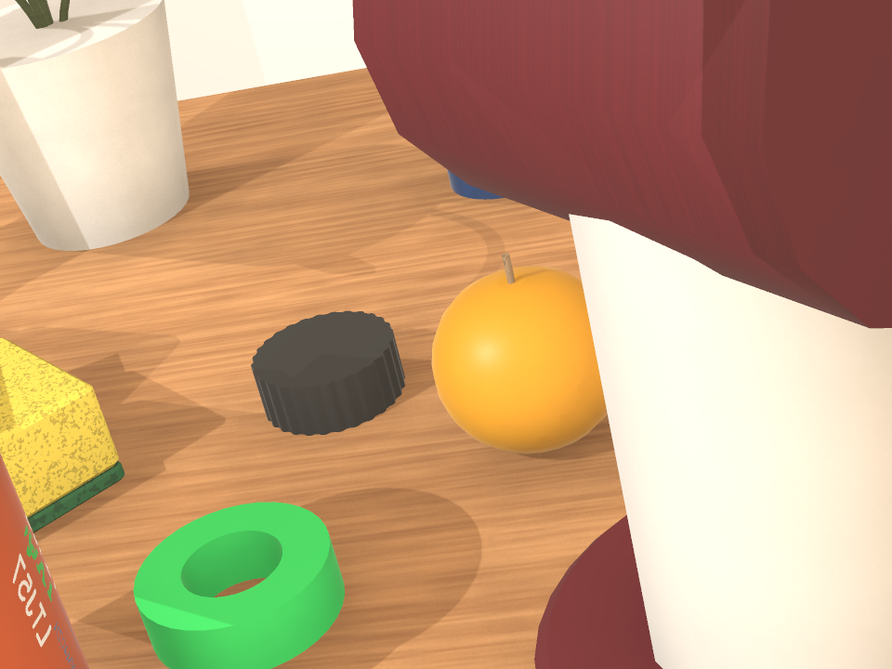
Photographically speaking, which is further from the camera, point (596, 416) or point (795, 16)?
point (596, 416)

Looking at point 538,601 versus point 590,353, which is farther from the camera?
point 590,353

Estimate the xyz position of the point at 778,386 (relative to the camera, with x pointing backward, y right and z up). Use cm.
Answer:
(-32.2, 6.5, -1.0)

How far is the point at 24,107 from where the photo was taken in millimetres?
728

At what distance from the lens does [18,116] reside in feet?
2.401

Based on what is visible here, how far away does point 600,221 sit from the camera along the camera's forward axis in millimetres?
324

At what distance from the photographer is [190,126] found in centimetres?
89.4

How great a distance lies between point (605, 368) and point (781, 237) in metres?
0.091

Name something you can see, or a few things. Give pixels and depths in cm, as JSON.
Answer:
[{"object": "cap", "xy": [329, 373], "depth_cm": 58.3}]

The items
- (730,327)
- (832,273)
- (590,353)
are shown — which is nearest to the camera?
(832,273)

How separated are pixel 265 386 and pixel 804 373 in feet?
0.994

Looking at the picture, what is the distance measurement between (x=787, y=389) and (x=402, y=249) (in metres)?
0.396

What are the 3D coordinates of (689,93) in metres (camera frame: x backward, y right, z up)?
(-0.265, 0.040, 0.039)

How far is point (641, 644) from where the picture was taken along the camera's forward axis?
1.323 ft

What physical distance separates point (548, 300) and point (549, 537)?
0.246 feet

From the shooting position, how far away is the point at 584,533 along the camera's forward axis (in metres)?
0.505

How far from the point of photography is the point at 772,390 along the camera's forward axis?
0.322 metres

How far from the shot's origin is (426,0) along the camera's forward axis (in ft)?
1.046
